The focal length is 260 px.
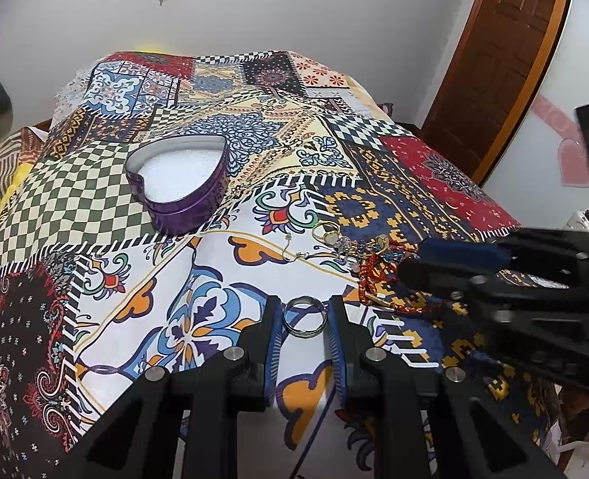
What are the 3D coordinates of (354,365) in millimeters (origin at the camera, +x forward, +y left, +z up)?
(75, -19, -40)

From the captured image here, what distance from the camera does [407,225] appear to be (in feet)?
0.609

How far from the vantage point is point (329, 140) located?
0.254m

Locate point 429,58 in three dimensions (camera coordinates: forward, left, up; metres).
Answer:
(1.459, -1.016, 1.387)

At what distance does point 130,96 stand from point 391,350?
553mm

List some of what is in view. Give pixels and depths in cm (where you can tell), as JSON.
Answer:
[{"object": "purple heart-shaped tin", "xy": [185, 214], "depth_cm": 18.4}, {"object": "patterned bedspread", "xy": [203, 304], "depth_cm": 12.8}, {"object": "silver ring", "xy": [305, 316]}, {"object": "brown door", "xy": [498, 69], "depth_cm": 108.1}]

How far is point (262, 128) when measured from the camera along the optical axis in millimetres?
287

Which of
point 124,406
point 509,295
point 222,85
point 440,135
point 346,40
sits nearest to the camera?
point 124,406

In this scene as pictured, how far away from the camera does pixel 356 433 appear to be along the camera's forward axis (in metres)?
0.078

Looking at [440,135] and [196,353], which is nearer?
[196,353]

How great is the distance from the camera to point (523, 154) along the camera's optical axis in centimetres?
77.2

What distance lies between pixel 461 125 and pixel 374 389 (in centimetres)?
206.6

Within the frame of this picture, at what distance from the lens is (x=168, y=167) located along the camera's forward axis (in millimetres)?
207

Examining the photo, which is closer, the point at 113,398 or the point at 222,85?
the point at 113,398

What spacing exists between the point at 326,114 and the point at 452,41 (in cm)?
205.8

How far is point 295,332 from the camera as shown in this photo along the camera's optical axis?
0.116m

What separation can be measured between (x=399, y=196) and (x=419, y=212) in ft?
0.078

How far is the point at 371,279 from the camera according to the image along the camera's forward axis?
0.478 feet
